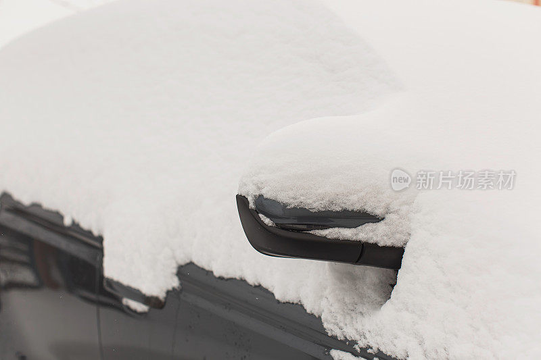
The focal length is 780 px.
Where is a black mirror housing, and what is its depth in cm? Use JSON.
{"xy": [312, 244], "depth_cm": 103.9}
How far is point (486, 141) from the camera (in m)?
1.098
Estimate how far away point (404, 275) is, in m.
1.068
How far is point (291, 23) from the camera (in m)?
1.388
